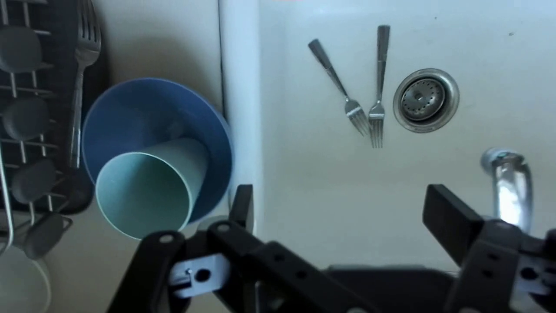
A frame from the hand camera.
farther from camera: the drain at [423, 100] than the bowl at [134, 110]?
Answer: Yes.
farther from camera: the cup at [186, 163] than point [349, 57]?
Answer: No.
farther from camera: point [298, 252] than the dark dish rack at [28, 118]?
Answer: Yes.
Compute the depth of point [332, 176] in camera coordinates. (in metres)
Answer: 0.599 m.
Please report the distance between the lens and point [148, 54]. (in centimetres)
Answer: 37.7 cm.
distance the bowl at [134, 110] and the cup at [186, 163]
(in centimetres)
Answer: 13.2 cm.
